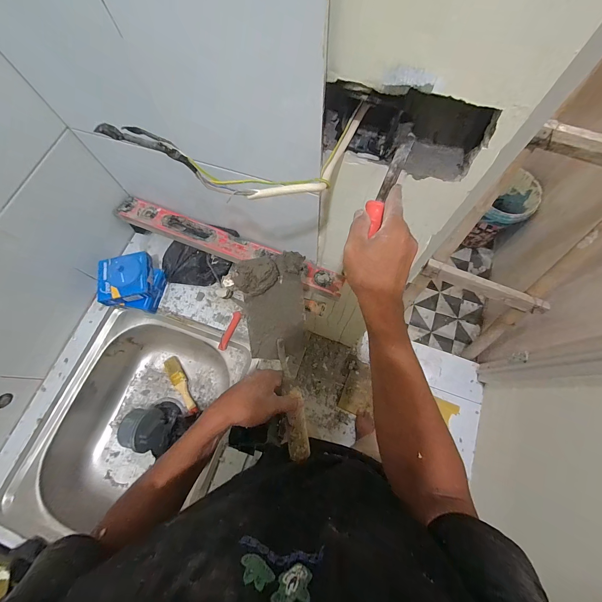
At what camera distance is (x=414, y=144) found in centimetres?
38.3

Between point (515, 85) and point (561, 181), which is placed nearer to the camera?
point (515, 85)

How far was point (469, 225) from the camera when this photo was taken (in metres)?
0.988

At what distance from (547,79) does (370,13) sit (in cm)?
16.5

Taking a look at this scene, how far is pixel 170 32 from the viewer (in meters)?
0.381

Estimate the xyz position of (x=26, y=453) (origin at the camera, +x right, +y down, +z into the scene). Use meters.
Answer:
(-0.582, 0.322, 0.594)

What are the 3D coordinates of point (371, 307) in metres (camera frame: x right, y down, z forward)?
(0.081, 0.008, 0.323)

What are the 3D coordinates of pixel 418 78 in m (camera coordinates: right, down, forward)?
(0.117, -0.221, 0.278)

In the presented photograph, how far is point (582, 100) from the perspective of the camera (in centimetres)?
116.8

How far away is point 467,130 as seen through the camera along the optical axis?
14.14 inches

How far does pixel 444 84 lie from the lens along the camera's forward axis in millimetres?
277

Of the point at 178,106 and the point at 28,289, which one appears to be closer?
the point at 178,106

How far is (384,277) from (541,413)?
115.4 centimetres

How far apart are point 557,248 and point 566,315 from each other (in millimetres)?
327

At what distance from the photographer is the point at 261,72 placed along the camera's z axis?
490 mm

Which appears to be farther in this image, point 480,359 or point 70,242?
point 480,359

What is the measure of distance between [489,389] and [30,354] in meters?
1.672

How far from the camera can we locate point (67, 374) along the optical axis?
0.646 metres

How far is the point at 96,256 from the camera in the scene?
0.687m

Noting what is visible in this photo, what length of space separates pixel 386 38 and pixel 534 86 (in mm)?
140

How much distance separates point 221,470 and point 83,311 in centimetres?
50.5

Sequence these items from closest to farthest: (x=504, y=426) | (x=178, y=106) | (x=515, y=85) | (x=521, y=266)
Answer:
(x=515, y=85), (x=178, y=106), (x=504, y=426), (x=521, y=266)

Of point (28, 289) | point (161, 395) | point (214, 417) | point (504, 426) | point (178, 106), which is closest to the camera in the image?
point (214, 417)
